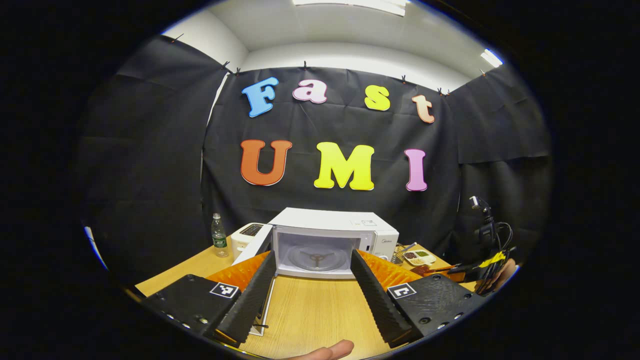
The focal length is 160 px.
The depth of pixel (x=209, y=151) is 80.4 centimeters.
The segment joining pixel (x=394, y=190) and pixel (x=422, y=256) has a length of 46.5 centimeters.
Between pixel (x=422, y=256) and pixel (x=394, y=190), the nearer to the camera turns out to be pixel (x=422, y=256).
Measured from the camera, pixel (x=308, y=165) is 89.2 centimeters away.
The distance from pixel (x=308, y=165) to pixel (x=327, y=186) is 17.3 centimeters.
